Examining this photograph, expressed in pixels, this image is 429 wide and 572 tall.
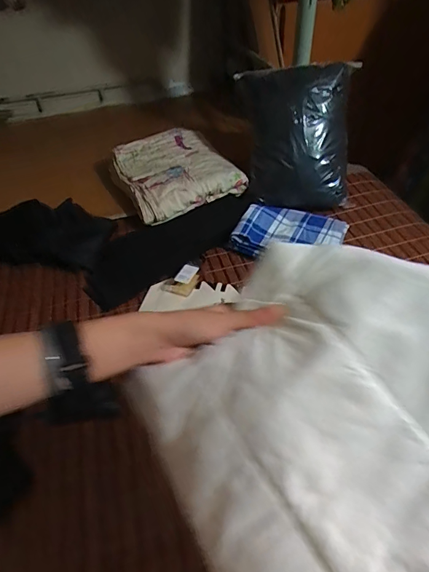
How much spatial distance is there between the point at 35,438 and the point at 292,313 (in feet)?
1.908

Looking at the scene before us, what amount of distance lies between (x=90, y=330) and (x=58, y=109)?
167.3 cm

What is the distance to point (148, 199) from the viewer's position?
1.084 meters

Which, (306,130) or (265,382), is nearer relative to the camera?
(265,382)

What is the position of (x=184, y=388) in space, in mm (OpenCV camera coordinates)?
(-30, 101, 382)

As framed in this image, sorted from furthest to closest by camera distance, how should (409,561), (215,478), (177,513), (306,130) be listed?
(306,130)
(177,513)
(215,478)
(409,561)

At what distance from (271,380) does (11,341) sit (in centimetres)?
24.5

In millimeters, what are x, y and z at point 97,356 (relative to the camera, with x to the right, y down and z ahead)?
(-115, 69, 377)

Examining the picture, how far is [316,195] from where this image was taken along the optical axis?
1.089 m

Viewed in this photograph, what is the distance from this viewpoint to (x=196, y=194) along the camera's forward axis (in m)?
1.089

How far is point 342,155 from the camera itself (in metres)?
1.054

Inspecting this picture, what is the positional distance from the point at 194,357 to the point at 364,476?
0.607ft

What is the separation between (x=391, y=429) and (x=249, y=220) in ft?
2.539

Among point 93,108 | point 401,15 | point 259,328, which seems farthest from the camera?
point 93,108

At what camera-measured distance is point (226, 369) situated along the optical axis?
36.9 cm

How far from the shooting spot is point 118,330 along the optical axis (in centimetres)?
38.4

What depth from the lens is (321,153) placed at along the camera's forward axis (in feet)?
3.388

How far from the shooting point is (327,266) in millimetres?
379

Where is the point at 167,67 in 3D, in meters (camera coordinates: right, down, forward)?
(-0.192, -0.892, 1.575)

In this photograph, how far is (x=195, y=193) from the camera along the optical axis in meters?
1.089

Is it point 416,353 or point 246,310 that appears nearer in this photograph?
point 416,353

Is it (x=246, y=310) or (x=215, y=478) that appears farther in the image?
(x=246, y=310)

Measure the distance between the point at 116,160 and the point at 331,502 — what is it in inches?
46.07
